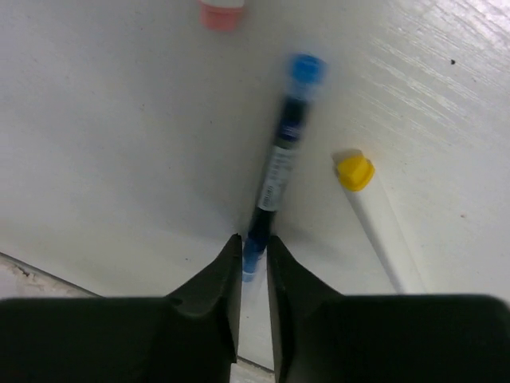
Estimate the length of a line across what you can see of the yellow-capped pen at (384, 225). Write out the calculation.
Actual size ≈ 1.3 cm
Endpoints: (366, 234), (397, 220)
Apparent size = √((397 − 366)² + (234 − 220)²) = 34 px
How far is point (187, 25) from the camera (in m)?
0.093
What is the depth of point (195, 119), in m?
0.113
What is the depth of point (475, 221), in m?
0.118
